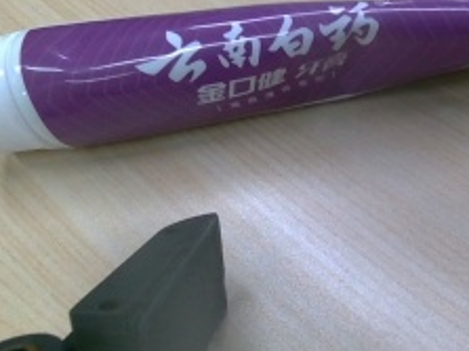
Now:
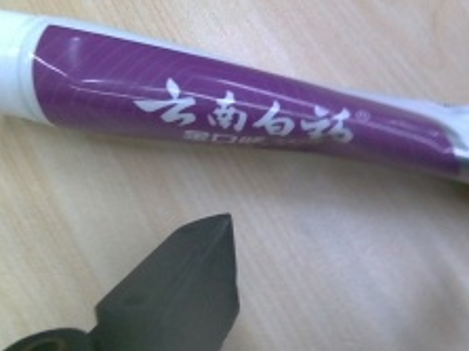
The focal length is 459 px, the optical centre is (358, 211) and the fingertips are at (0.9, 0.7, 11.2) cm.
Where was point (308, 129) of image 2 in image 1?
[329, 33]
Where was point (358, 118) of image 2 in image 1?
[379, 5]
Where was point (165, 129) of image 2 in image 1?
[176, 94]
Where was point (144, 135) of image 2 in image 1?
[154, 131]
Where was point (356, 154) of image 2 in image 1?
[386, 58]
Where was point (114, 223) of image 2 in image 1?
[146, 230]
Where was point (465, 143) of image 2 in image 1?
out of view
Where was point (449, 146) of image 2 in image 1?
out of view
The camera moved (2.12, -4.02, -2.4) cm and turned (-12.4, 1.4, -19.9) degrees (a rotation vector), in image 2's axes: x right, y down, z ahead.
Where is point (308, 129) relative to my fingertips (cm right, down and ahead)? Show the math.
Same point in image 1: (329, 33)
Lens distortion: small
Without the rotation = (329, 33) rotated by (12.4, -1.4, 19.9) degrees = (402, -93)
Disparity in y = -93 - 129 = -222 px
Pixels from centre = -93 - 211 = -304 px
Depth = (focal length × move down - pixels from centre × move ahead) / disparity = (459 × (-4.02) - (-304) × (-2.4)) / (-222) = (-1845.18 - 729.6) / (-222) = -2574.78 / (-222) = 11.6 cm
Right of the camera = (x - centre x) × depth / focal length = (308 - 358) × 11.6 / 459 = -1.3 cm
Down from the camera = (y - centre y) × depth / focal length = (129 - 211) × 11.6 / 459 = -2.1 cm
From the fingertips = (right, down, depth) - fingertips = (-1.3, -2.1, 11.6) - (0.9, 0.7, 11.2) = (-2.2, -2.8, 0.4) cm
If I closed now, would that point be between the fingertips? no
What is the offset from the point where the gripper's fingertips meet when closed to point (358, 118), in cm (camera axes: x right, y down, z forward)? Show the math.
Same point in image 1: (379, 5)
Lens distortion: small
Without the rotation = (379, 5) rotated by (12.4, -1.4, 19.9) degrees = (466, -105)
Disparity in y = -105 - 118 = -223 px
Pixels from centre = -105 - 211 = -316 px
Depth = (focal length × move down - pixels from centre × move ahead) / disparity = (459 × (-4.02) - (-316) × (-2.4)) / (-223) = (-1845.18 - 758.4) / (-223) = -2603.58 / (-223) = 11.7 cm
Right of the camera = (x - centre x) × depth / focal length = (358 - 358) × 11.7 / 459 = 0.0 cm
Down from the camera = (y - centre y) × depth / focal length = (118 - 211) × 11.7 / 459 = -2.4 cm
From the fingertips = (right, down, depth) - fingertips = (0.0, -2.4, 11.7) - (0.9, 0.7, 11.2) = (-0.9, -3.1, 0.5) cm
If I closed now, would that point be between the fingertips? no
